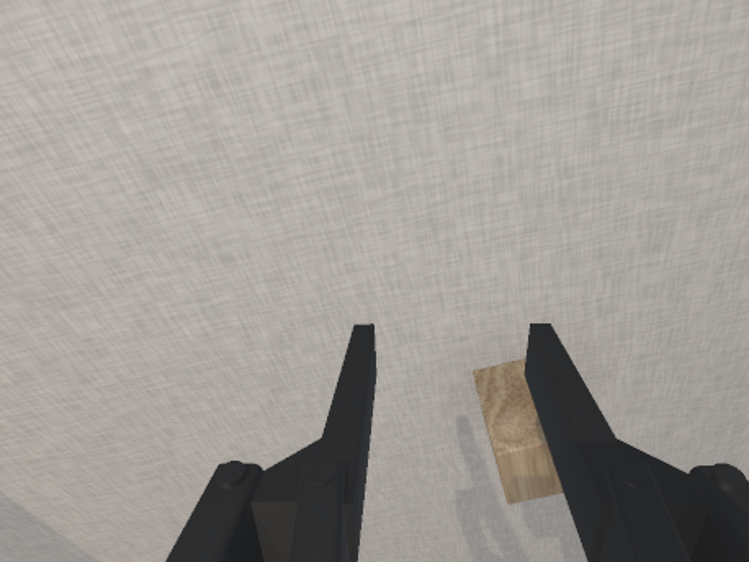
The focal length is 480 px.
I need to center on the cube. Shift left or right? right
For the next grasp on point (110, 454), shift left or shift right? left
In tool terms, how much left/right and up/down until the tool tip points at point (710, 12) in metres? right by 0.090 m / up by 0.082 m
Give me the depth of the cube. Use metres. 0.229 m
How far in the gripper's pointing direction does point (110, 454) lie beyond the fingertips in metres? 0.096 m
